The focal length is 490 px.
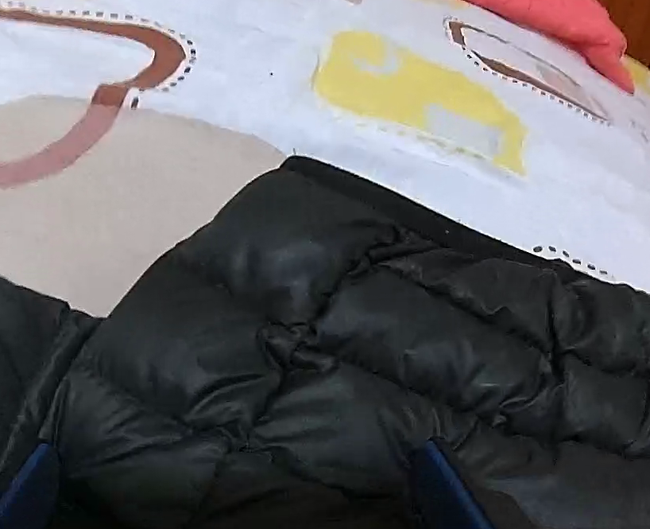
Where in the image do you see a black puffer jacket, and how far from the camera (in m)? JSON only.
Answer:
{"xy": [477, 345], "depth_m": 0.161}

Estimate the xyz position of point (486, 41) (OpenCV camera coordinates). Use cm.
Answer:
(24.2, -32.0, 62.8)

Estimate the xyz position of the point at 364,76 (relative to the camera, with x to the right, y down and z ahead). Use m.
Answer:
(0.035, -0.148, 0.368)

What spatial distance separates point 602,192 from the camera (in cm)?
39.5

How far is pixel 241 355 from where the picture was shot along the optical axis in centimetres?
13.1

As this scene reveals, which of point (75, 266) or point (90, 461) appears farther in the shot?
point (75, 266)

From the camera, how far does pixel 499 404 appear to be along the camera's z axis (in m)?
0.158

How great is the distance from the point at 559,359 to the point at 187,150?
7.57 inches

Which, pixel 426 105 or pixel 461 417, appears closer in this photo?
pixel 461 417

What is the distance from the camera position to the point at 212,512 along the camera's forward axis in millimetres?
111

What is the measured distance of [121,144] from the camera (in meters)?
0.221

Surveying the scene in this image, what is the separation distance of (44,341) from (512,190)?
30.0 centimetres

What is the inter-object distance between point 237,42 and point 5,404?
1.044 feet

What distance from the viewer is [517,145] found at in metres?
0.384

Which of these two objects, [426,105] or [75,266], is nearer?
[75,266]

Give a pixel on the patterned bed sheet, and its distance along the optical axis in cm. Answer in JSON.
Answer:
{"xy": [159, 67], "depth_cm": 28.7}

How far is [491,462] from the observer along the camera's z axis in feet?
0.482

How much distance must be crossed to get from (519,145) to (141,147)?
304 millimetres

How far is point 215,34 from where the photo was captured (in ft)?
1.142
